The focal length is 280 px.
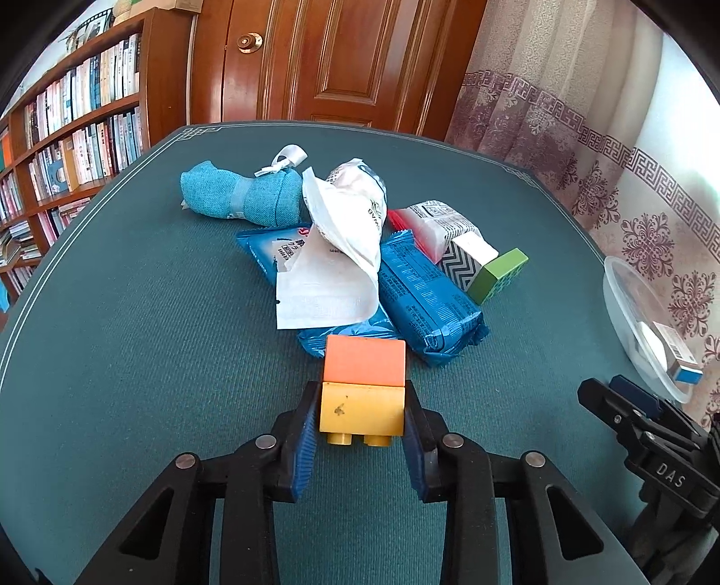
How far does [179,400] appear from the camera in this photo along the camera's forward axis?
0.113m

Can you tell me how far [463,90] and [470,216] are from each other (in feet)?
2.060

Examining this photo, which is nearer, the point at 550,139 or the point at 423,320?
the point at 423,320

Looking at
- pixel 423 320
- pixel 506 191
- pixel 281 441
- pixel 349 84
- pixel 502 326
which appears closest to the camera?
pixel 281 441

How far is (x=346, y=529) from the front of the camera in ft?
0.309

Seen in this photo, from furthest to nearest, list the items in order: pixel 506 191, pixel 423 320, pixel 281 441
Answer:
pixel 506 191
pixel 423 320
pixel 281 441

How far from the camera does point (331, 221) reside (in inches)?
4.09

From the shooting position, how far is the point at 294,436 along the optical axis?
3.25 inches

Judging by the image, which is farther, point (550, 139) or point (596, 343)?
point (550, 139)

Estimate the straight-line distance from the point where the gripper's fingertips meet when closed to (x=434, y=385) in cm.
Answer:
4.3

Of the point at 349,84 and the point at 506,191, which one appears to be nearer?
the point at 506,191

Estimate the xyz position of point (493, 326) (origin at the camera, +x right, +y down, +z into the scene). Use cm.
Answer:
(9.3, 0.8, 18.0)

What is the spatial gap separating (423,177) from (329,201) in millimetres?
266

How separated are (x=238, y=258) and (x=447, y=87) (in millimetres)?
878

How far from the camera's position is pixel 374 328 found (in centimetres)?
13.7

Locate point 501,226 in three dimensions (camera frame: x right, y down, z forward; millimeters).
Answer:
(160, -103, 278)

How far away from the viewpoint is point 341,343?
0.110 m

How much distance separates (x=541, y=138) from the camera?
0.420m

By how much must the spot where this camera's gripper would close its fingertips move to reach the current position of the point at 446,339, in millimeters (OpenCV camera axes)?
(45, -22, 10)

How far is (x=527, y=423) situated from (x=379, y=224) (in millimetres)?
145

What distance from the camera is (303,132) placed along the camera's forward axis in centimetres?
36.6

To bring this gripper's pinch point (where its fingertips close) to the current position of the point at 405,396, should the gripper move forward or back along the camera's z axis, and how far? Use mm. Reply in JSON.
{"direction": "back", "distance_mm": 25}

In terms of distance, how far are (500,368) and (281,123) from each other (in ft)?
1.618

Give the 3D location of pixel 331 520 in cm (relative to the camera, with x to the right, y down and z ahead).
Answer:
(-1.3, 8.8, 9.5)

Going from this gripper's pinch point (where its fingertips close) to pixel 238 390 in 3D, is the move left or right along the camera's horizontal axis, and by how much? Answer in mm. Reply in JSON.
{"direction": "left", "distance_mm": 61}

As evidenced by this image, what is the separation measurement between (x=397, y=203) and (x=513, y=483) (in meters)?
0.254

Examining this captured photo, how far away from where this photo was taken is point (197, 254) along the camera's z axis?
0.565 ft
